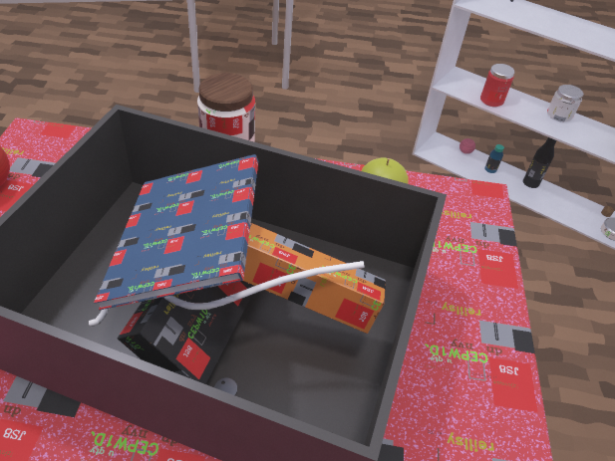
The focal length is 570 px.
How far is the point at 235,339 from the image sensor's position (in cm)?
60.3

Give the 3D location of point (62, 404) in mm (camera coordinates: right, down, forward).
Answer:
(-237, 168, 540)

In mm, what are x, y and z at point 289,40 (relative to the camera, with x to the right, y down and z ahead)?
(-73, -773, 2310)

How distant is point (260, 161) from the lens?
25.70 inches

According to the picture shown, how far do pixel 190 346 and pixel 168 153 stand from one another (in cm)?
26.7

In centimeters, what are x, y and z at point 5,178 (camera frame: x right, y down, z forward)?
(-38.9, -6.7, 71.5)

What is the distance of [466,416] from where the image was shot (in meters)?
0.568

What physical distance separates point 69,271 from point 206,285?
0.852 ft

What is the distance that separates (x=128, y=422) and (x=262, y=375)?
0.136m

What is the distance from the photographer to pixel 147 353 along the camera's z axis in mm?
521

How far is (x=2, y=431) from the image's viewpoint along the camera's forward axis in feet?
1.697

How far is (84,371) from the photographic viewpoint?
19.11 inches

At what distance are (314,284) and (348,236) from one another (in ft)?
0.528

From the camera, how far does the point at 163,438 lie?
1.728 ft

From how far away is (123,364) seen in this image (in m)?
0.447

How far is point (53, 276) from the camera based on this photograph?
639mm

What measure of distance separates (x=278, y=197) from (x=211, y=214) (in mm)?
156
